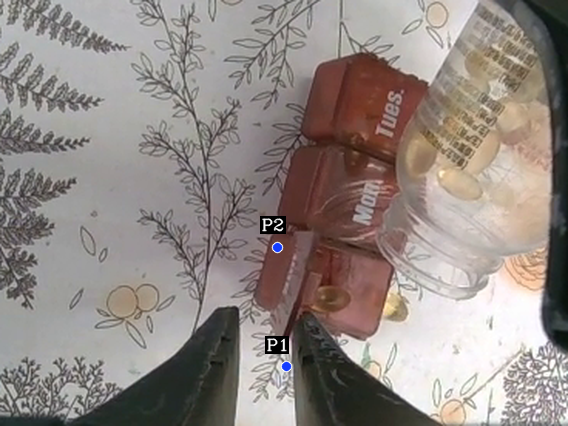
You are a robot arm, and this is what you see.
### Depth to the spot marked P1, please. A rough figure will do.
about 21 centimeters

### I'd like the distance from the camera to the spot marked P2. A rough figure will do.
about 19 centimeters

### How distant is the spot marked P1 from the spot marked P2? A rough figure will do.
about 5 centimeters

